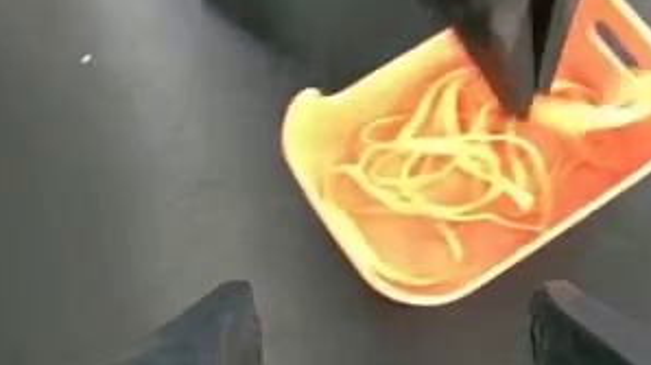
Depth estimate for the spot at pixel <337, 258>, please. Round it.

33cm.

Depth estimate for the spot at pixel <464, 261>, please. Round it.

32cm.

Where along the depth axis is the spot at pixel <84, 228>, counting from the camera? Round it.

34cm.

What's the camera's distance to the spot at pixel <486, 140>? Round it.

32cm.

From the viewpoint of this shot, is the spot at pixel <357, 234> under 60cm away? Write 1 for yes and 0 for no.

1

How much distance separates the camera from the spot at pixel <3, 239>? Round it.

34cm.

